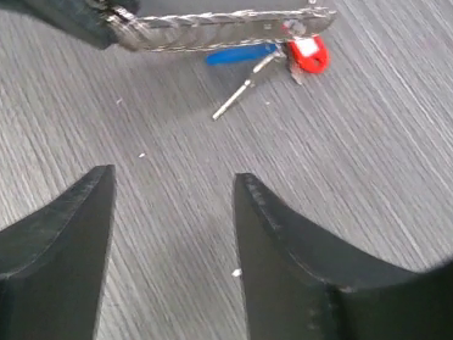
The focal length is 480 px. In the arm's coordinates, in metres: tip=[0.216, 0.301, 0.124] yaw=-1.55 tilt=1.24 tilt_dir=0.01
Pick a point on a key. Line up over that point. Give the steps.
Key: at (277, 54)
Going straight down, the gripper lands at: (166, 234)
Gap right in the image ~ 0.064 m
Gap up in the image ~ 0.106 m
Image right, in the arm's axes = (cos(yaw), sin(yaw)) = (cos(-1.55), sin(-1.55)) = (0.021, -1.000)
Image up, in the arm's axes = (-sin(yaw), cos(yaw)) = (1.000, 0.021)
Move = gap right * image right + gap up * image up = 0.064 * (0.021, -1.000) + 0.106 * (1.000, 0.021) = (0.107, -0.062) m
Goal = tip + move = (0.216, 0.301) + (0.107, -0.062) = (0.323, 0.239) m
Length of the move = sqrt(0.107**2 + (-0.062)**2) = 0.124 m
Lined up before moving (within 0.02 m)? 0.124 >= 0.02, so no
